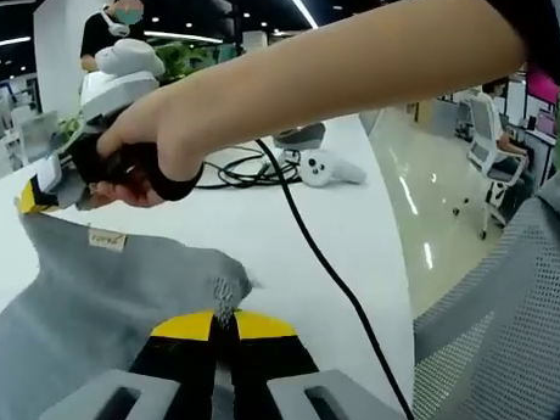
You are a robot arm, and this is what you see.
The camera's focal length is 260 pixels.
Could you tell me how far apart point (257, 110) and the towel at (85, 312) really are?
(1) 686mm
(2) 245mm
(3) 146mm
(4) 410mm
(2)

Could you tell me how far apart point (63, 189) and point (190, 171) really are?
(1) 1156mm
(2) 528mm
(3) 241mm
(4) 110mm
(4)

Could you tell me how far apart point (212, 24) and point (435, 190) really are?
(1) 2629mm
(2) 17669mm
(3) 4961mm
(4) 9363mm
(1)

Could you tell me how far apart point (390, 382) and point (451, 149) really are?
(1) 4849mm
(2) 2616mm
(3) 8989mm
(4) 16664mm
(1)

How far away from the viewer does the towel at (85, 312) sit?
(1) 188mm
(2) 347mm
(1)

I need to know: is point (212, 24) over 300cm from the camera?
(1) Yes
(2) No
(2)

